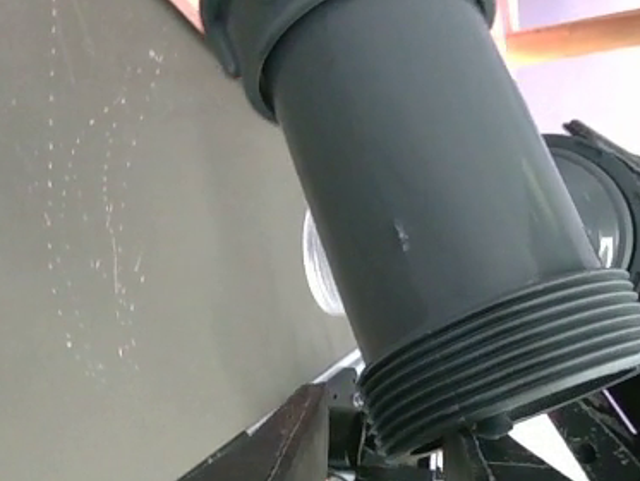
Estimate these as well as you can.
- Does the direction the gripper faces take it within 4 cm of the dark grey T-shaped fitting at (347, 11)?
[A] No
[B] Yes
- A
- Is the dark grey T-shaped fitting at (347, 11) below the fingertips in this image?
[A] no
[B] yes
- A
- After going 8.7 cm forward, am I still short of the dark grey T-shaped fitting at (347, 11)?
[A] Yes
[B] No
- B
